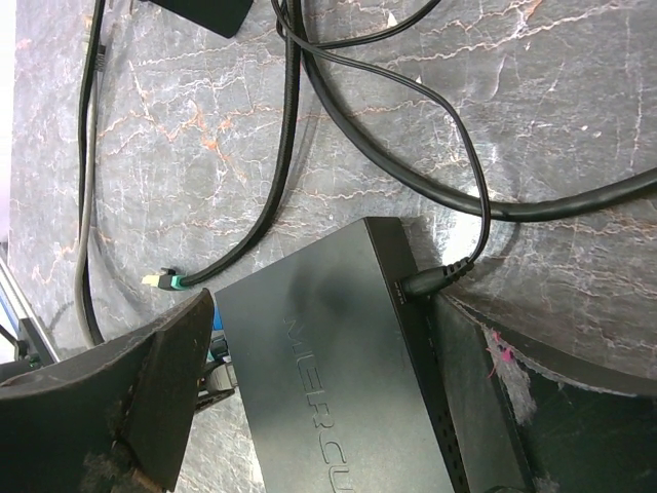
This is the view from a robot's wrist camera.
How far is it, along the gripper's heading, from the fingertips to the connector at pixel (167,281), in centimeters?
~7.3 centimeters
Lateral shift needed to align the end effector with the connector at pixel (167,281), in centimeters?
10.2 centimeters left
